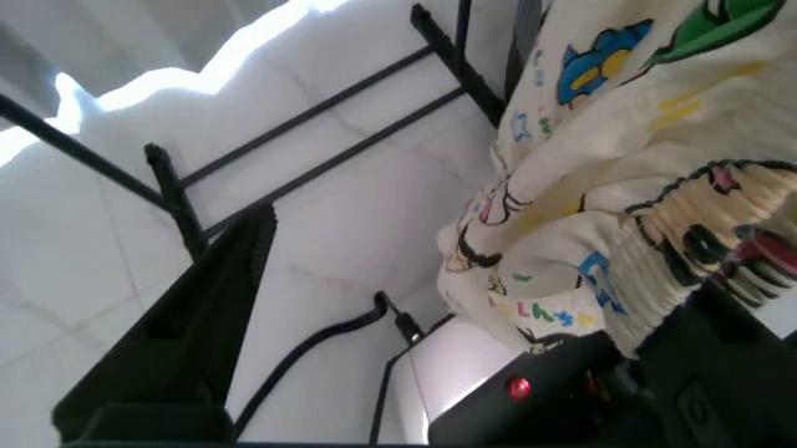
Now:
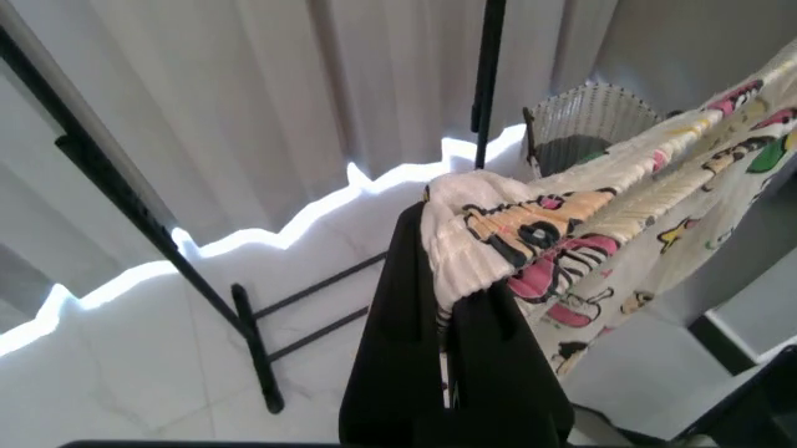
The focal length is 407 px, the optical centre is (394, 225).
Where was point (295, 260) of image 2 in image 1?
[229, 108]
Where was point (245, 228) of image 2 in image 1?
[155, 68]
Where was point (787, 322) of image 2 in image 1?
out of view
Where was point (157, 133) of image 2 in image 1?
out of view
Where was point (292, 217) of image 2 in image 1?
[216, 49]
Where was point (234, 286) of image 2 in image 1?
[149, 148]
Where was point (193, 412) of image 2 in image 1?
[120, 303]
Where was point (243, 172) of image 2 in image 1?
out of view
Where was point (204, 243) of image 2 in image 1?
[101, 92]
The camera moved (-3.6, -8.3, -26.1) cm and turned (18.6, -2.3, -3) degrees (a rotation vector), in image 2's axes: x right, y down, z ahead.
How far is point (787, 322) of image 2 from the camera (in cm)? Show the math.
In image 1: out of view, so can't triangulate
Estimated depth ≈ 82.4 cm
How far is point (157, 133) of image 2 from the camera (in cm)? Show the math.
In image 1: out of view, so can't triangulate
Estimated depth ≈ 99.4 cm
